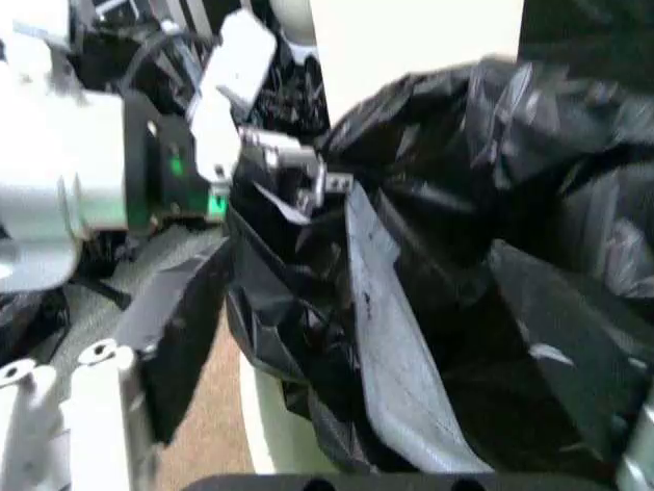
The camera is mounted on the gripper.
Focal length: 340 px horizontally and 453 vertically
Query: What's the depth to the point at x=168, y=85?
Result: Roughly 77.3 cm.
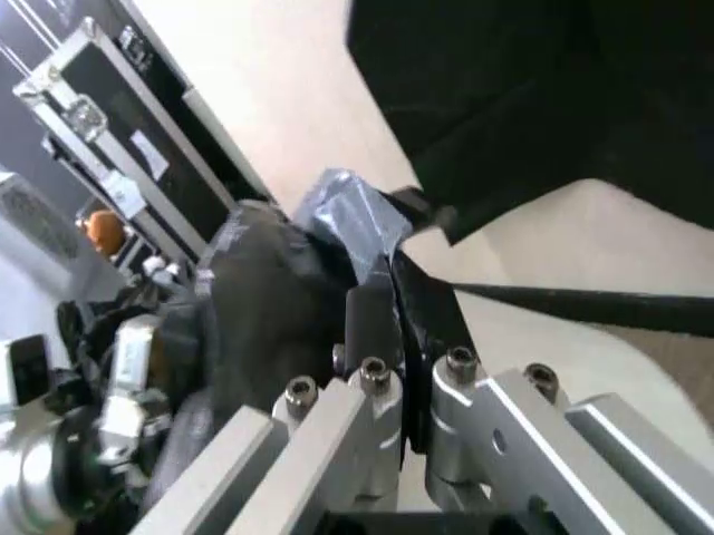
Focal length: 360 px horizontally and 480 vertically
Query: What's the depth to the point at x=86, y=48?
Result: Roughly 97.4 cm.
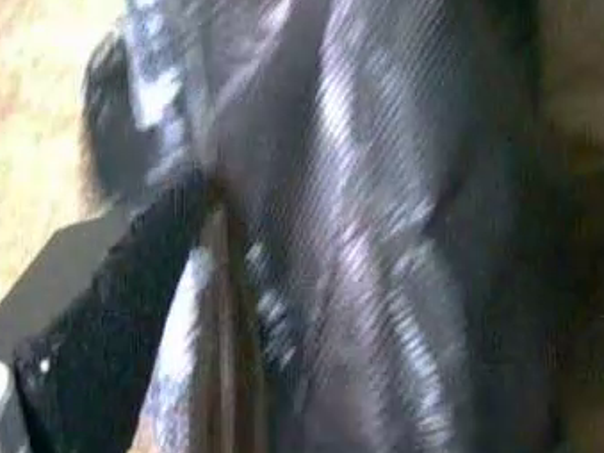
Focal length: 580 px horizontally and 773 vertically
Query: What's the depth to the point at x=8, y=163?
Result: Roughly 38.2 cm.
